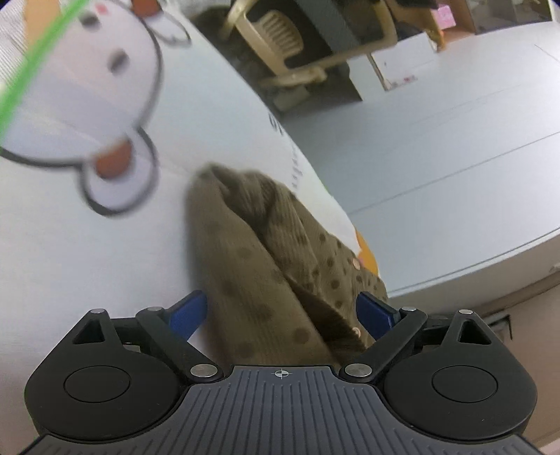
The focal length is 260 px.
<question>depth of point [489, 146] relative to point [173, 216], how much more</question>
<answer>61.2cm</answer>
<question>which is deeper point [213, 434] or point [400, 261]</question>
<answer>point [400, 261]</answer>
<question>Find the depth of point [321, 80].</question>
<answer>93.8cm</answer>
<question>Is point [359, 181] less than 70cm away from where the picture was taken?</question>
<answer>no</answer>
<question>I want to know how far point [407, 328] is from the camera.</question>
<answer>8.1cm</answer>
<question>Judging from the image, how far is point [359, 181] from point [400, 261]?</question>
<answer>44.4cm</answer>
